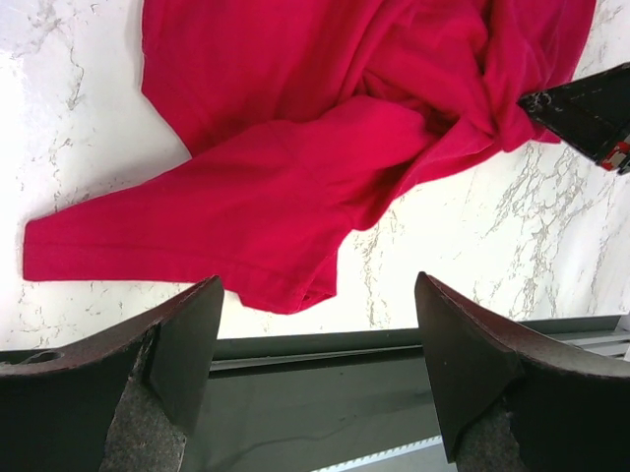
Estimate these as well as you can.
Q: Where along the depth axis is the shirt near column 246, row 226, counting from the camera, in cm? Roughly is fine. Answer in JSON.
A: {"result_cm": 24}
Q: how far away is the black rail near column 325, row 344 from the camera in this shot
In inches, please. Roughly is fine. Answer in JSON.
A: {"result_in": 13}
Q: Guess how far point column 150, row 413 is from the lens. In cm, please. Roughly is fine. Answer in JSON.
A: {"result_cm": 9}
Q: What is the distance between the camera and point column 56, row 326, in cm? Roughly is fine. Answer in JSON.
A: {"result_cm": 22}
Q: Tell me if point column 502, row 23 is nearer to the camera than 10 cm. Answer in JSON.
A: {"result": false}
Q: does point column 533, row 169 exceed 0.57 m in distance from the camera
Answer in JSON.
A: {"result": false}
